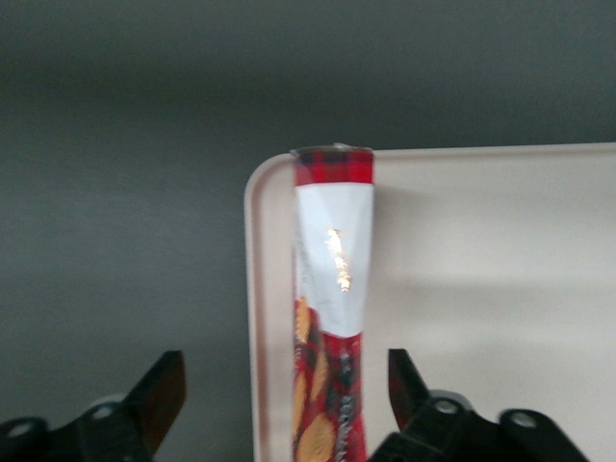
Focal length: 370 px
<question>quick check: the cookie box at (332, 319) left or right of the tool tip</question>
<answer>Right</answer>
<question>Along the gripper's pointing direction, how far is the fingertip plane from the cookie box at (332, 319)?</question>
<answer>2.2cm</answer>
